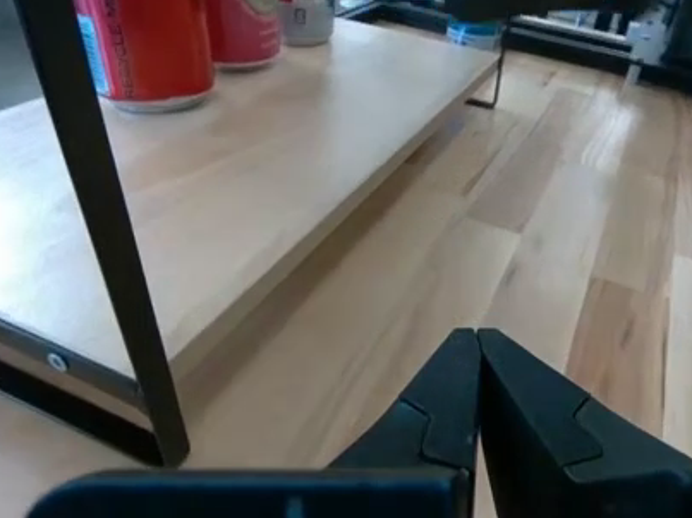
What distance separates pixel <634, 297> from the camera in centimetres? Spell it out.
Twenty-eight centimetres

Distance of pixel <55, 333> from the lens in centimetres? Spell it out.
Nineteen centimetres

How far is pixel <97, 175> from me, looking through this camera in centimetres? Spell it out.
Thirteen centimetres

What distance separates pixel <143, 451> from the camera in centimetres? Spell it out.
Twenty centimetres

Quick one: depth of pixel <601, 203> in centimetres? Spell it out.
Thirty-six centimetres

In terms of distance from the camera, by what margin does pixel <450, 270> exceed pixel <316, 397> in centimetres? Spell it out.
Seven centimetres

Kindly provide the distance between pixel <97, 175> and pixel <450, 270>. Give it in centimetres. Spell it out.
Twenty centimetres

